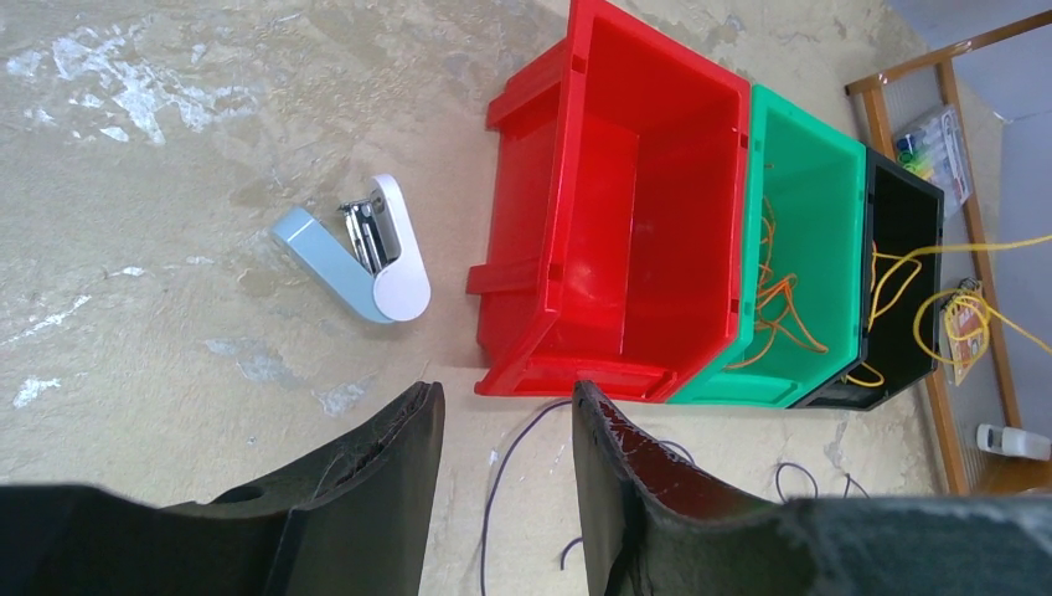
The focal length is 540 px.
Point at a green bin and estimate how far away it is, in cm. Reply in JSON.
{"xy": [805, 160], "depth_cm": 35.3}
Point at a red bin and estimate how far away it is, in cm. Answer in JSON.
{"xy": [608, 284], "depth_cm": 33.1}
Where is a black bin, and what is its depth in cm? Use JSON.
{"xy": [907, 199], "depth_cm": 40.9}
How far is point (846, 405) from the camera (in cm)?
41.9
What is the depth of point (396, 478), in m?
0.094
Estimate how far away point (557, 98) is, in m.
0.236
